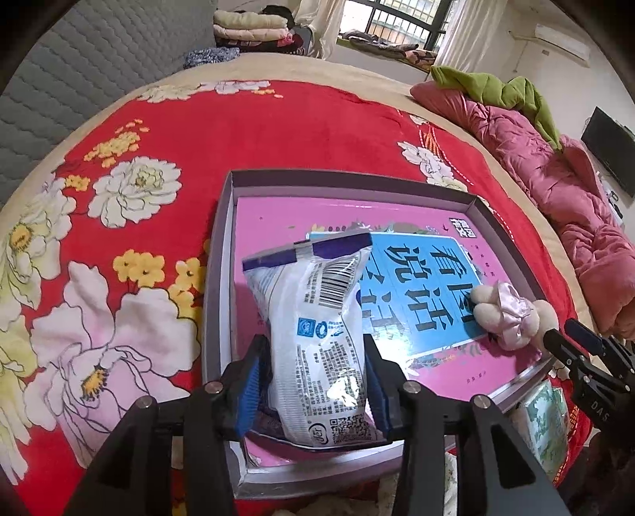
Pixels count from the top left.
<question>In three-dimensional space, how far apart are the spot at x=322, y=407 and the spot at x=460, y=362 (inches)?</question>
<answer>A string stretched from the spot at x=322, y=407 to the spot at x=460, y=362 would measure 4.8 inches.</answer>
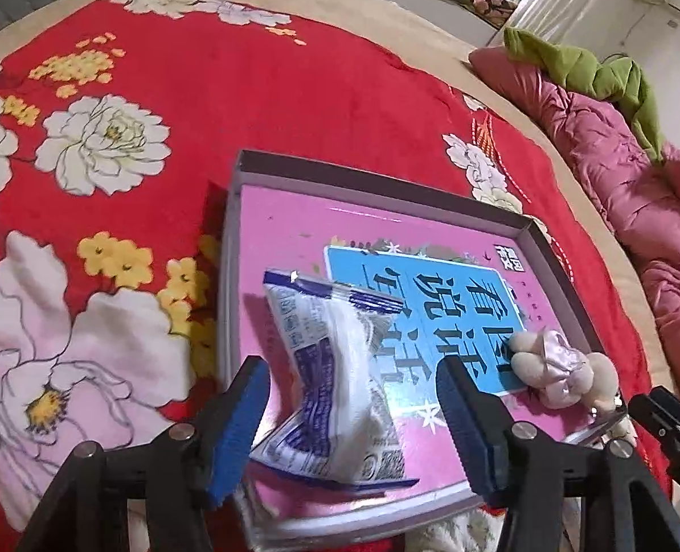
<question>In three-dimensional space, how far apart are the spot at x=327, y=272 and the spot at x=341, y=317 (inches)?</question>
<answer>A string stretched from the spot at x=327, y=272 to the spot at x=341, y=317 would measure 2.5 inches.</answer>
